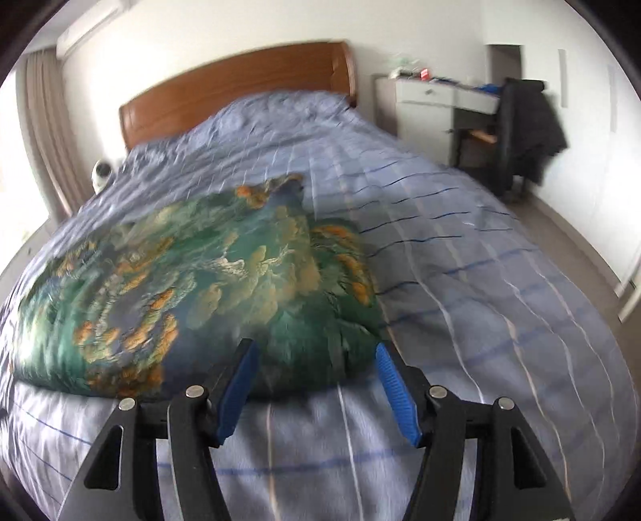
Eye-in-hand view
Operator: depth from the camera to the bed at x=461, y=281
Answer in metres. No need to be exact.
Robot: 0.19m from the camera.
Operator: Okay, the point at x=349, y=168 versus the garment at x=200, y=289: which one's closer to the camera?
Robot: The garment at x=200, y=289 is nearer.
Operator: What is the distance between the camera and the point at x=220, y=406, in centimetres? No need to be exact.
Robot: Roughly 7cm from the viewpoint.
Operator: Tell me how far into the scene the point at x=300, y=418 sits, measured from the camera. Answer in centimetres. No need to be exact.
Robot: I'd say 14cm.
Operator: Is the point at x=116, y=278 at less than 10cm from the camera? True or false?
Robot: false
